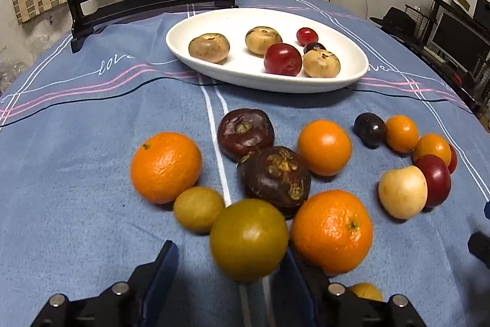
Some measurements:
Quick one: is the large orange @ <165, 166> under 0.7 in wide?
no

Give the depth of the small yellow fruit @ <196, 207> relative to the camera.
4.6 in

